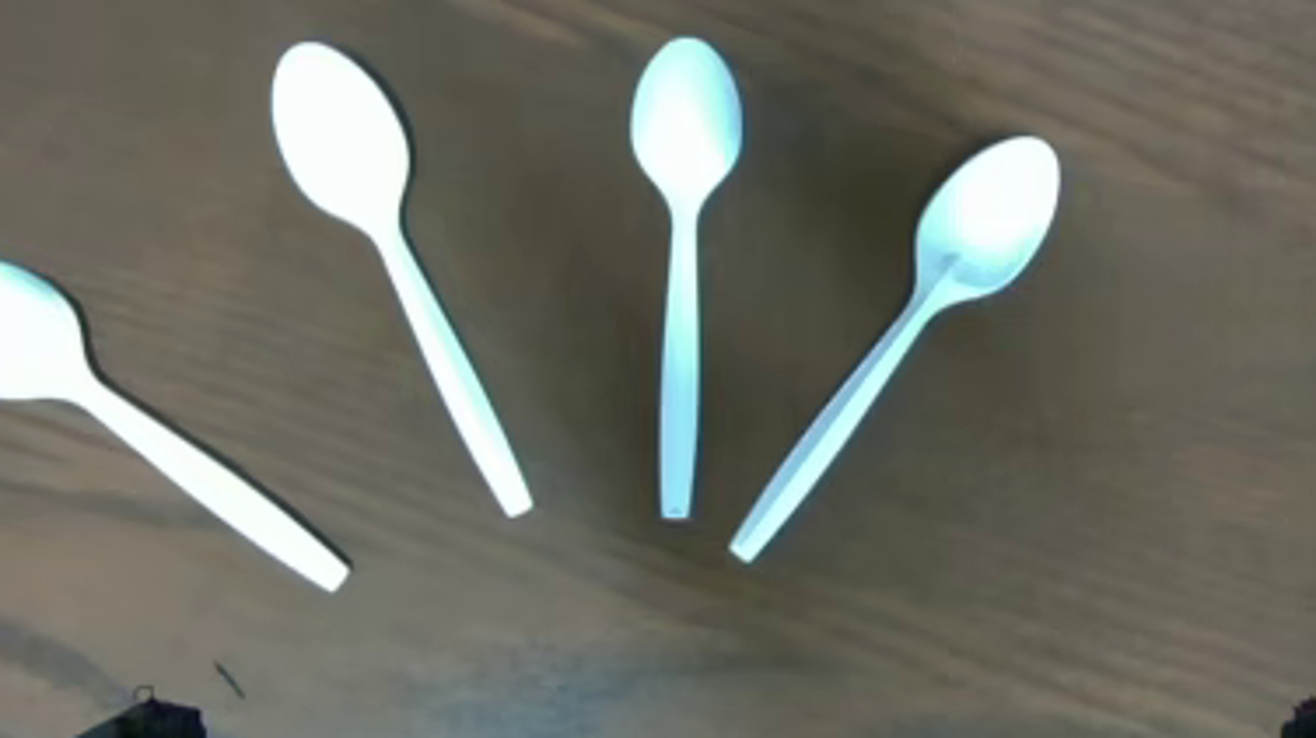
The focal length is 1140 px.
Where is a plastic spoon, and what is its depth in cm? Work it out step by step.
Position in the image: (341, 131)
Edge pixels: (294, 46), (526, 509)
Size in the image = √((526 - 294)² + (509 - 46)²) = 518 px
Physical size ≈ 16.9 cm
Distance from the camera = focal length × physical size / size in the image = 1140 × 16.9 / 518 = 37.2 cm
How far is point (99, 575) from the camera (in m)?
0.333
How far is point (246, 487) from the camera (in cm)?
34.1
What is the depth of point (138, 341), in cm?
35.3
